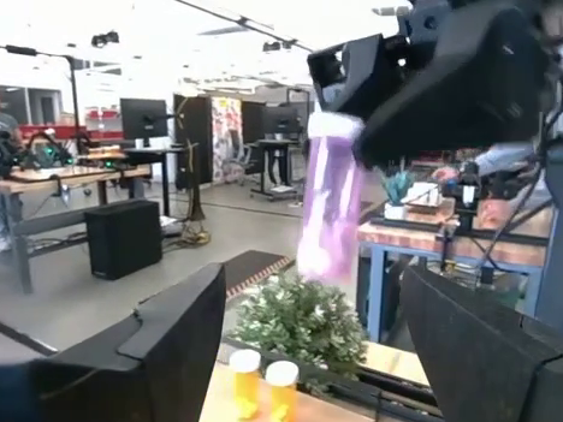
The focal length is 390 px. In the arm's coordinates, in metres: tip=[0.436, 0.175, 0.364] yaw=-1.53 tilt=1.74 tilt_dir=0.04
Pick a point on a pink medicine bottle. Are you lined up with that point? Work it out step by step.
Pink medicine bottle: pixel (327, 196)
Going straight down, the gripper lands at: (322, 283)
Offset right in the image ~ 0.001 m
Offset up in the image ~ 0.002 m
Image right, in the arm's axes = (cos(yaw), sin(yaw)) = (cos(-1.53), sin(-1.53)) = (0.041, -0.999)
Image up, in the arm's axes = (-sin(yaw), cos(yaw)) = (0.999, 0.041)
Move = offset right * image right + offset up * image up = 0.001 * (0.041, -0.999) + 0.002 * (0.999, 0.041) = (0.002, -0.001) m
New position = tip + move = (0.436, 0.175) + (0.002, -0.001) = (0.438, 0.174) m
Length of the move = sqrt(0.002**2 + (-0.001)**2) = 0.002 m
Lined up (within 0.02 m)? 0.002 < 0.02, so yes
